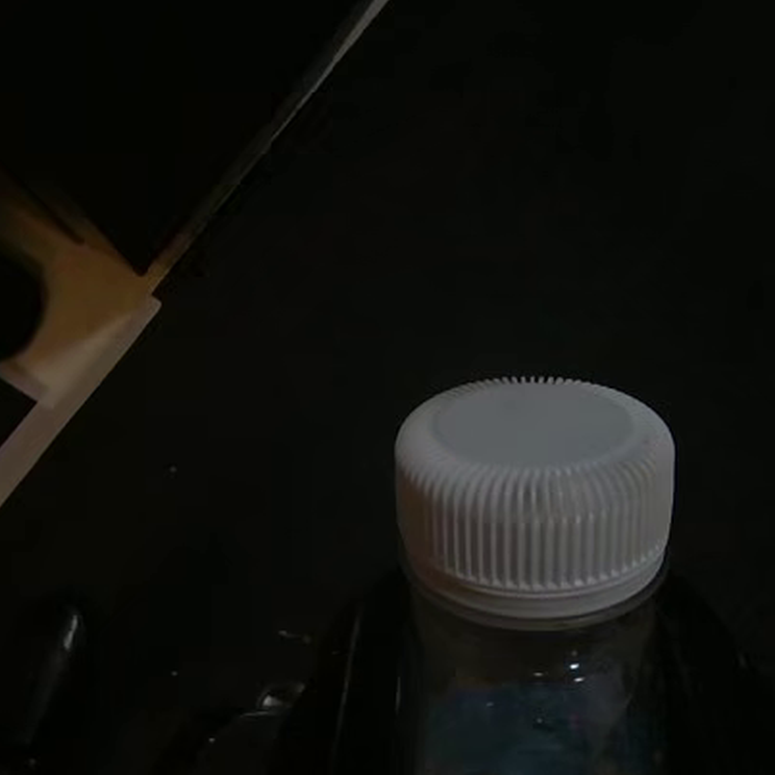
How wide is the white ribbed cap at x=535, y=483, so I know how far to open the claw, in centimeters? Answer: I'd estimate 2.6cm.
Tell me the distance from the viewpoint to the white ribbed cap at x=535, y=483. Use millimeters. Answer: Roughly 67mm from the viewpoint.
